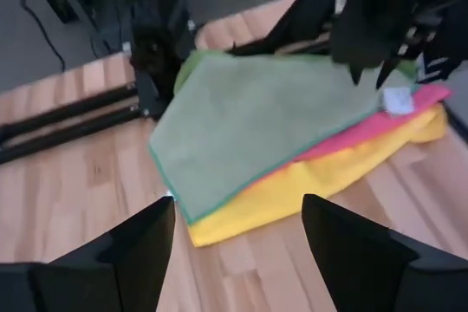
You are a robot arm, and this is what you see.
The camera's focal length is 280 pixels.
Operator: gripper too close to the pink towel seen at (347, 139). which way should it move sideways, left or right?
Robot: Left
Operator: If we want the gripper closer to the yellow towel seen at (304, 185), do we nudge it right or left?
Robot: Right
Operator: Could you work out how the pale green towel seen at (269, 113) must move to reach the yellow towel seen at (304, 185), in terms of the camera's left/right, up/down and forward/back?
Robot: 3.7 cm right; 10.0 cm down; 4.0 cm back
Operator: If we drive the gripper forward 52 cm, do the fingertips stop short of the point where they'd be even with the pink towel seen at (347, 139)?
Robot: No
